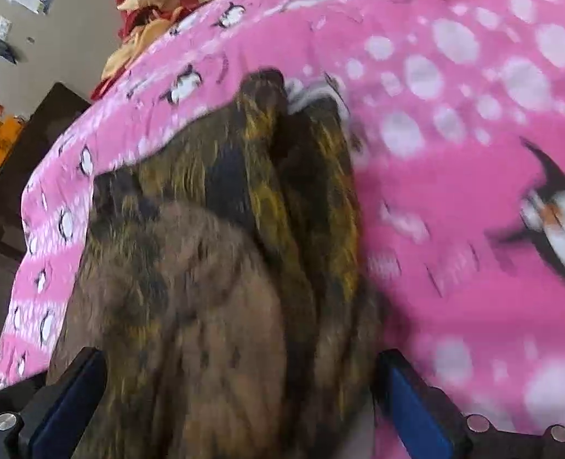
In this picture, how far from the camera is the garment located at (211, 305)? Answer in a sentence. The garment located at (211, 305) has a depth from the camera of 116 millimetres.
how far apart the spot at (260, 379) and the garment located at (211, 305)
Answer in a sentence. The garment located at (211, 305) lies at a distance from the spot at (260, 379) of about 34 millimetres.
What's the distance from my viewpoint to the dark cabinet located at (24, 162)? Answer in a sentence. From where the picture was taken, the dark cabinet located at (24, 162) is about 1380 millimetres away.
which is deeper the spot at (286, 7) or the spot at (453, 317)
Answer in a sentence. Of the two, the spot at (286, 7) and the spot at (453, 317), the farther is the spot at (286, 7).
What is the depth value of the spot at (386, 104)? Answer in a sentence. Looking through the camera, the spot at (386, 104) is about 143 millimetres away.
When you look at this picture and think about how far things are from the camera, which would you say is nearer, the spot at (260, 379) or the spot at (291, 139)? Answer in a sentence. Looking at the spot at (260, 379) and the spot at (291, 139), the camera sits closer to the spot at (260, 379).
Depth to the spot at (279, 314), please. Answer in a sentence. The camera sees the spot at (279, 314) at a depth of 107 millimetres.
